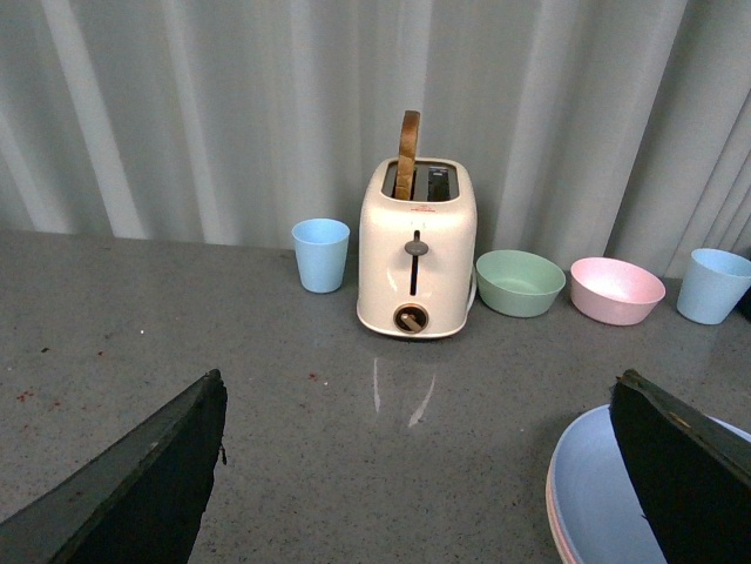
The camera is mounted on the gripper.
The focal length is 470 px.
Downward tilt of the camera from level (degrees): 30 deg
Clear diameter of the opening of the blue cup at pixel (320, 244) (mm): 73 mm
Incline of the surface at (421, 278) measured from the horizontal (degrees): 87 deg
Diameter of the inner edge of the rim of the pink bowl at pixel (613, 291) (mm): 110 mm
